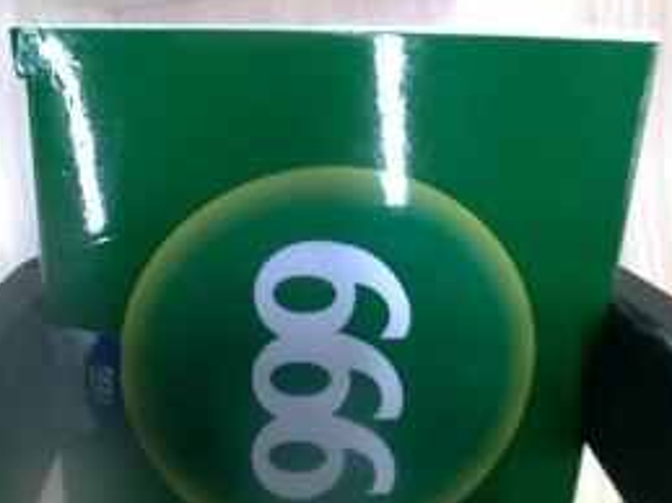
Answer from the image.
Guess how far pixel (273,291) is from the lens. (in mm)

73 mm

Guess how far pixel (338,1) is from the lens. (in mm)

217 mm

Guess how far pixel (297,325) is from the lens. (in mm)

74 mm

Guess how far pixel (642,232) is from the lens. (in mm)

256 mm

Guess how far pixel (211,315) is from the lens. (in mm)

73 mm

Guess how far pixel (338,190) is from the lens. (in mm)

71 mm

